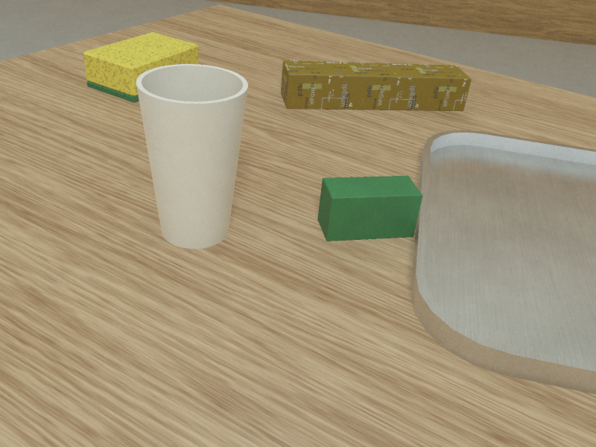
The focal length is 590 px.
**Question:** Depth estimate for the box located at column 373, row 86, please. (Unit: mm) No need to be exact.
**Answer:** About 610 mm from the camera.

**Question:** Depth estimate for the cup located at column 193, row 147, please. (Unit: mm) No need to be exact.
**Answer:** About 345 mm from the camera.

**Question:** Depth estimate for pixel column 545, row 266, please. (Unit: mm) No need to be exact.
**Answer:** About 406 mm from the camera.

